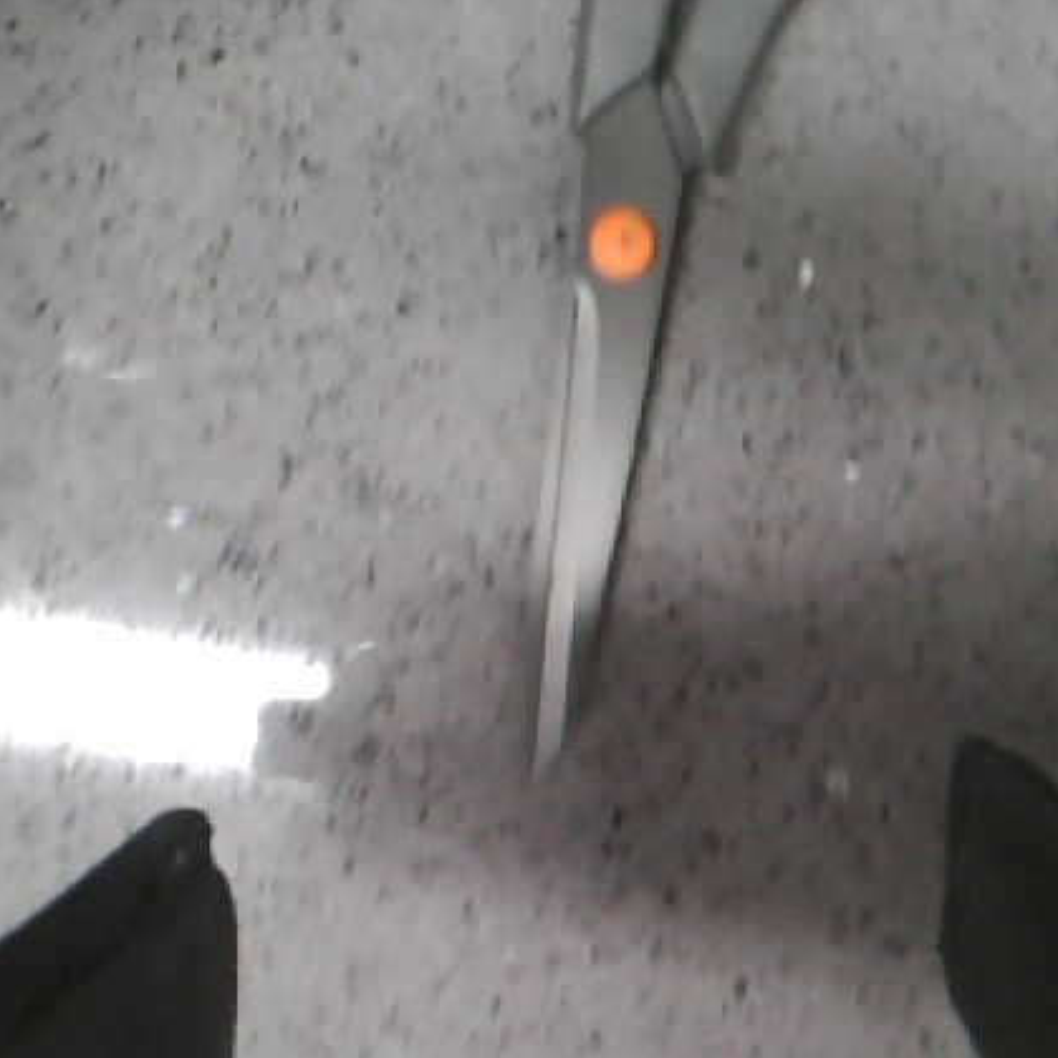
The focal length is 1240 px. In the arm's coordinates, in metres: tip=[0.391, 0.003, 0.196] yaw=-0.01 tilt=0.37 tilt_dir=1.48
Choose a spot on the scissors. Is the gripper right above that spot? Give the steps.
Scissors: pixel (667, 56)
Going straight down, the gripper lands at: (585, 758)
Offset right in the picture: about 0.015 m
Offset up in the picture: about 0.108 m
Picture right, in the arm's axes = (cos(yaw), sin(yaw)) = (cos(-0.01), sin(-0.01)) = (1.000, -0.010)
Picture up, in the arm's axes = (-sin(yaw), cos(yaw)) = (0.010, 1.000)
Move = offset right * picture right + offset up * picture up = 0.015 * (1.000, -0.010) + 0.108 * (0.010, 1.000) = (0.016, 0.108) m
Target = tip + move = (0.391, 0.003) + (0.016, 0.108) = (0.407, 0.111) m
Length of the move = sqrt(0.016^2 + 0.108^2) = 0.109 m
Lined up (within 0.02 m)? 0.109 >= 0.02, so no
